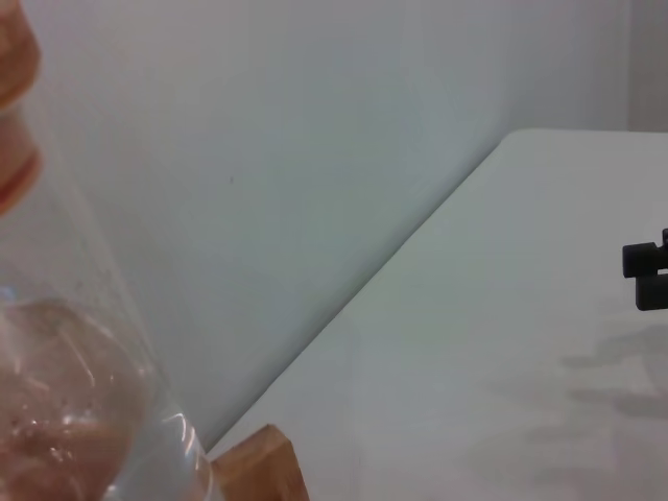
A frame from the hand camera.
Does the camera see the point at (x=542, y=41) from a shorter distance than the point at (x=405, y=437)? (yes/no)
no
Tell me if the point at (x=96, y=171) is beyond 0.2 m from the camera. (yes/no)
yes
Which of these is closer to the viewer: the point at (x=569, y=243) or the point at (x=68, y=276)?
the point at (x=68, y=276)
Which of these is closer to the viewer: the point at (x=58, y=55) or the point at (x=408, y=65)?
the point at (x=58, y=55)
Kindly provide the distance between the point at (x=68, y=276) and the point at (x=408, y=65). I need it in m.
0.353 m
